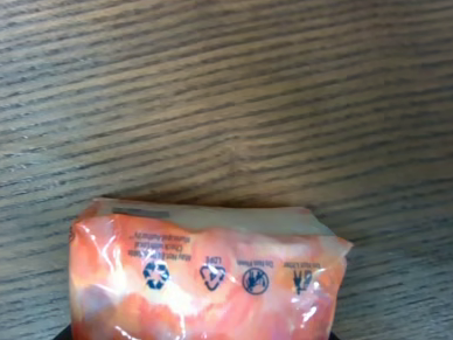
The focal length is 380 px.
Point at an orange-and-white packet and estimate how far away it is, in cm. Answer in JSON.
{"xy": [206, 283], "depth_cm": 6.6}
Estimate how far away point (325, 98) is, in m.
0.092
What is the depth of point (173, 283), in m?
0.066
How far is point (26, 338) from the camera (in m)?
0.099
